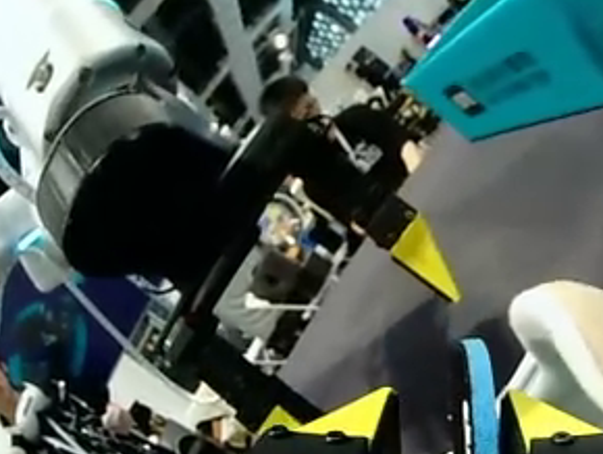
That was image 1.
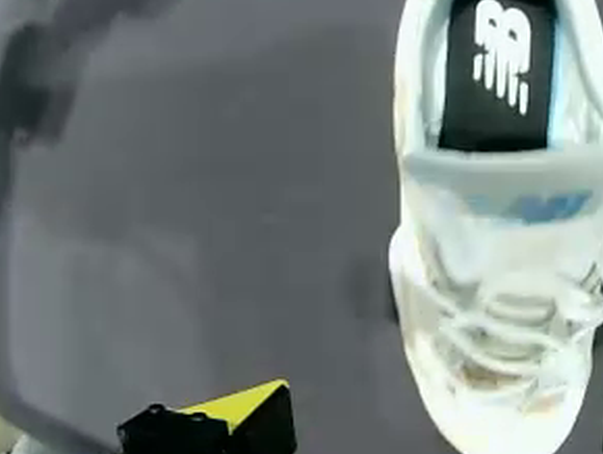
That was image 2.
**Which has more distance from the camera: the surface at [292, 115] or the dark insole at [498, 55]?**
Of the dark insole at [498, 55] and the surface at [292, 115], the more distant from the viewpoint is the surface at [292, 115].

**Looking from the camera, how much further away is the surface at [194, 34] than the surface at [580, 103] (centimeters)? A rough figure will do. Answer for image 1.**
How much farther the surface at [194, 34] is than the surface at [580, 103] from the camera: 682 centimeters.

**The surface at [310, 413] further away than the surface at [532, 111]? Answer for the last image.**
yes

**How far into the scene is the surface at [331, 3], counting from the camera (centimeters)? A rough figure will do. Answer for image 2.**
In camera coordinates, the surface at [331, 3] has a depth of 26 centimeters.

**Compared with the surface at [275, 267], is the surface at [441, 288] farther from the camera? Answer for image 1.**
no

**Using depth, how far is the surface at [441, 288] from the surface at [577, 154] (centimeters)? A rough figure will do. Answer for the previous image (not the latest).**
The real-world distance between the surface at [441, 288] and the surface at [577, 154] is approximately 26 centimeters.

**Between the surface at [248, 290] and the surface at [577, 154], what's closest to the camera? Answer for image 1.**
Between the surface at [248, 290] and the surface at [577, 154], the one closer to the camera is the surface at [577, 154].

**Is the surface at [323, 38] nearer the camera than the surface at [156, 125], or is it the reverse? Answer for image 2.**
Between the surface at [156, 125] and the surface at [323, 38], the nearer to the camera turns out to be the surface at [323, 38].

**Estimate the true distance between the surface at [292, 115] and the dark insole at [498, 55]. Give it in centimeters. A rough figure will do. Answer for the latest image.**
The direct distance between the surface at [292, 115] and the dark insole at [498, 55] works out to 13 centimeters.

